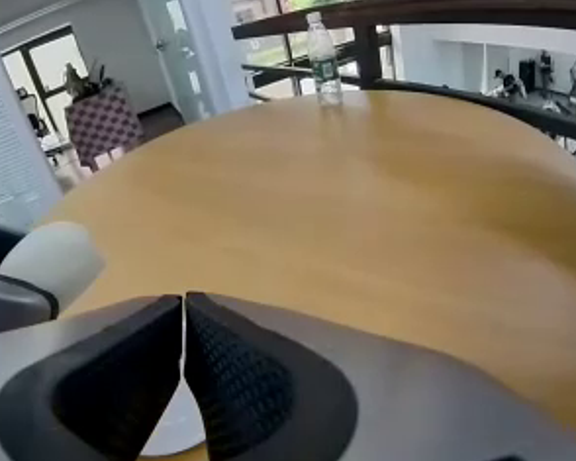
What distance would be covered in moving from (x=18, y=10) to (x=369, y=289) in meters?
4.356

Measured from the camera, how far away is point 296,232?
0.389 metres

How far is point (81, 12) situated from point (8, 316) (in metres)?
4.295

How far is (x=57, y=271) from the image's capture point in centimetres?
12.5

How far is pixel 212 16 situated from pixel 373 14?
0.806 metres

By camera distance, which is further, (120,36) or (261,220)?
(120,36)

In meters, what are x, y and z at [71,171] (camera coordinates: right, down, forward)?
(-2.575, -0.601, 2.880)

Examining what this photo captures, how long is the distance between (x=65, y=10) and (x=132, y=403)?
14.381ft

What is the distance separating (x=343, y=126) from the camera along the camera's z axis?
0.605 m

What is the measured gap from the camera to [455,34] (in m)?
4.591

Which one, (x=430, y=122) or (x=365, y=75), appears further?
(x=365, y=75)

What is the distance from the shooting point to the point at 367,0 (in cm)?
62.8

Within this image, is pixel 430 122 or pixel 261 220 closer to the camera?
pixel 261 220

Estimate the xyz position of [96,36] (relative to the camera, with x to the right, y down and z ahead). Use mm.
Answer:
(-2372, -2461, 2692)

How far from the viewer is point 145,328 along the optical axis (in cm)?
8.3

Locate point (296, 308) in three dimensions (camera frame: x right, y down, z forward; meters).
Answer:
(0.010, 0.076, 0.304)

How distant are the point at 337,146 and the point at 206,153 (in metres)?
0.283

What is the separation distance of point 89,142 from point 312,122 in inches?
104.34

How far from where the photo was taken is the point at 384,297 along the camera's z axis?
300 millimetres

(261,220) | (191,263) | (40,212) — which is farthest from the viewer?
(40,212)

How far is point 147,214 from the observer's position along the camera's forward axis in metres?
0.470

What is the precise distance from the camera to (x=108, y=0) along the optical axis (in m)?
2.510

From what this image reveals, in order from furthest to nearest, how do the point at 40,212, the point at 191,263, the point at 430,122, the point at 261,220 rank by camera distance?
the point at 40,212 → the point at 430,122 → the point at 261,220 → the point at 191,263
